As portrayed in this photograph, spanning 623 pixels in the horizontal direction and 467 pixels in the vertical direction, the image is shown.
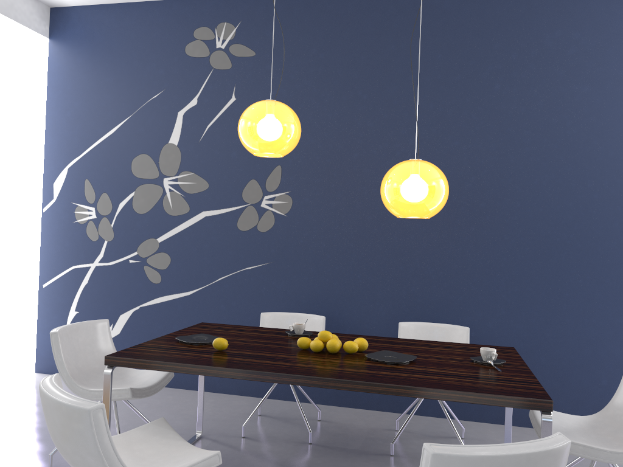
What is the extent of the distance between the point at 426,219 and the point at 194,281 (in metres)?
2.08

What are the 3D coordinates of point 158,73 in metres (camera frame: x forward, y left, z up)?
(4.90, 1.39, 1.46)

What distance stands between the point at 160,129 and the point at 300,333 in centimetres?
254

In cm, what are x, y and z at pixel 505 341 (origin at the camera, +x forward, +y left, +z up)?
(419, -151, -84)

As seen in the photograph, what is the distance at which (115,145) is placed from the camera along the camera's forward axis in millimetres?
4989

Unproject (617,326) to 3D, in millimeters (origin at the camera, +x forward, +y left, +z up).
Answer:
(4016, -2276, -695)

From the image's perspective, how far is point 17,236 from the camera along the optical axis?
17.3 ft

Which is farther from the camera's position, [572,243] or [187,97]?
[187,97]

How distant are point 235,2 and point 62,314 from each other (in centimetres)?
328

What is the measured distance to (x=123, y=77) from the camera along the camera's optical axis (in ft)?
16.3

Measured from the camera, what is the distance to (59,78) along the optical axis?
202 inches

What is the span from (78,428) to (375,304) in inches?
114

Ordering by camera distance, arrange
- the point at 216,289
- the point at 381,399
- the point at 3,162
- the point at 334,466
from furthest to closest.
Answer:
the point at 3,162
the point at 216,289
the point at 381,399
the point at 334,466

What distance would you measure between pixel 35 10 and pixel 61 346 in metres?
3.47

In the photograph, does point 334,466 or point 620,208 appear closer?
point 334,466

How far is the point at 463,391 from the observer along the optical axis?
2.26 m

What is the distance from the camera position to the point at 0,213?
5053 millimetres

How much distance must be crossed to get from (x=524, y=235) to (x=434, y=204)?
1776 mm

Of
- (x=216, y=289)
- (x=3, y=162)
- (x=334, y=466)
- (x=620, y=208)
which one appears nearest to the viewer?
(x=334, y=466)

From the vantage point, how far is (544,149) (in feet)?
13.6

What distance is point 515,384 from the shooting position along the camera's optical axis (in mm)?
2404

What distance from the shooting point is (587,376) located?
4.06 m

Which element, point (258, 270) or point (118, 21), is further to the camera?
point (118, 21)
